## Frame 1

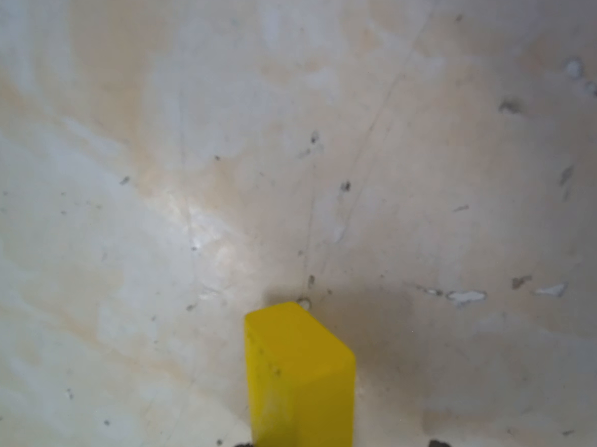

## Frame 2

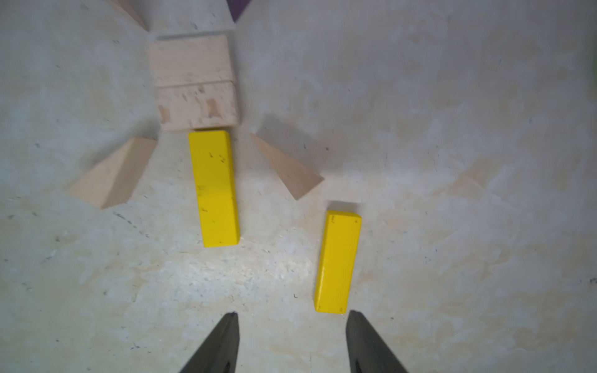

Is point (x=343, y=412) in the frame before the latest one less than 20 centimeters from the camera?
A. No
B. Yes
B
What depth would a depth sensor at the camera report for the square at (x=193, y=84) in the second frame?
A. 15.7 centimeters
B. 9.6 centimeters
A
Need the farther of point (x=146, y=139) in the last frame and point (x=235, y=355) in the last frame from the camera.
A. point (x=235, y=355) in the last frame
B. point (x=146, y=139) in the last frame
B
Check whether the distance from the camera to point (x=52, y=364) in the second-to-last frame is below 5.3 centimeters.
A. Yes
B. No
B
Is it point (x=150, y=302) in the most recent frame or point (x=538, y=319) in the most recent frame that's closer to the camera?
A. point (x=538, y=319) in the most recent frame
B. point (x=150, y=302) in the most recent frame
B
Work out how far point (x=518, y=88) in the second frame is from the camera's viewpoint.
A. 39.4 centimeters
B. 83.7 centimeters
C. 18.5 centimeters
C
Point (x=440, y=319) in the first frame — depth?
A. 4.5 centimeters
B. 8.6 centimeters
B
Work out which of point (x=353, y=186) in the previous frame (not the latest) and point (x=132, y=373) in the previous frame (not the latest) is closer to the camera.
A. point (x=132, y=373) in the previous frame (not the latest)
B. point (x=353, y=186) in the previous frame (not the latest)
B
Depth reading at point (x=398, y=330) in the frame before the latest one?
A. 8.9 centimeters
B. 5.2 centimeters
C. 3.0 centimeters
A
